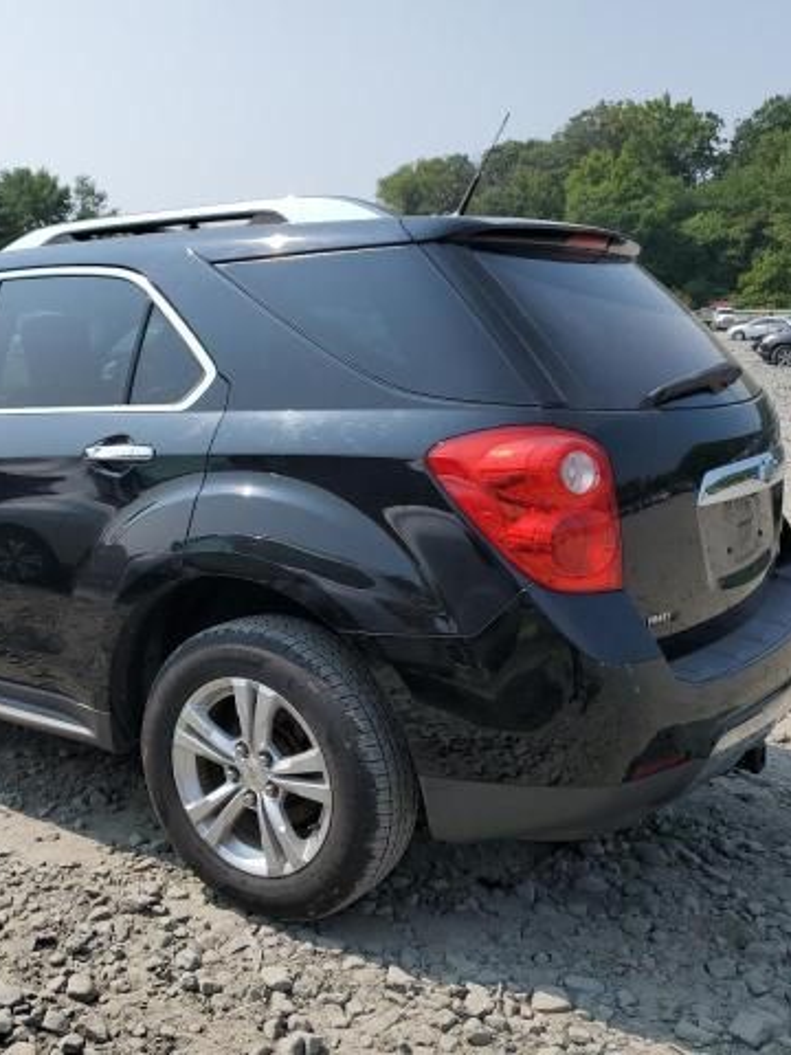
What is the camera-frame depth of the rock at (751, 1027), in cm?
246.1
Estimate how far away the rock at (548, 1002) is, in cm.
257.6
